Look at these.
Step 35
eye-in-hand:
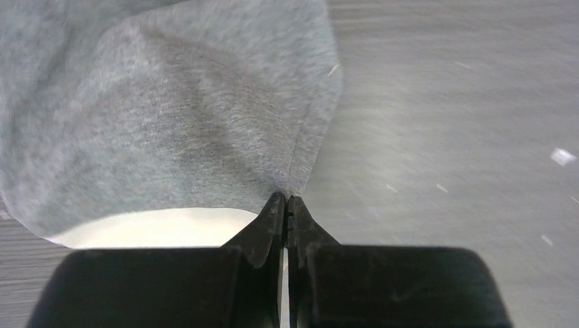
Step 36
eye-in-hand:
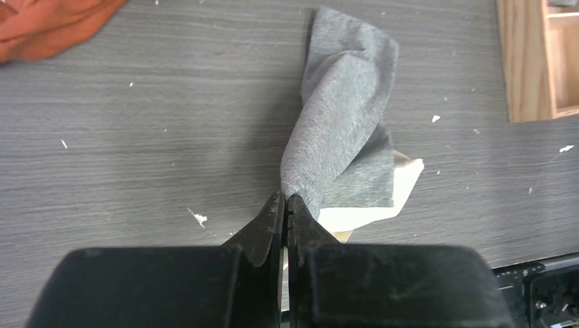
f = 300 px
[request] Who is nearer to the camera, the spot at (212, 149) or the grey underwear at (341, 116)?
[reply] the grey underwear at (341, 116)
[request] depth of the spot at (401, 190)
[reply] 10.5 inches
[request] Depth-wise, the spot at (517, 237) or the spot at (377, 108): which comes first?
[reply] the spot at (377, 108)
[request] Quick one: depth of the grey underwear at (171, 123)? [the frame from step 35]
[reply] 6.5 inches
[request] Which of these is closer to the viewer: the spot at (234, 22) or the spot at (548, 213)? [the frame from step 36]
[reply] the spot at (234, 22)
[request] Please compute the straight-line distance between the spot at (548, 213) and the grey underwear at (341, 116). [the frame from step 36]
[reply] 14.9 inches
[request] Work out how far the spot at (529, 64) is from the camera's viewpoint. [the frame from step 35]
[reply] 6.9 inches
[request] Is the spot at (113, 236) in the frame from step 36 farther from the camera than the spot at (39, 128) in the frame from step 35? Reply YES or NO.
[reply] YES
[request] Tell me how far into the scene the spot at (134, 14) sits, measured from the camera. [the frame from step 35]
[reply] 6.1 inches
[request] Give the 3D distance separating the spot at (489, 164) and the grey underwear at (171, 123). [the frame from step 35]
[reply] 7.9 inches
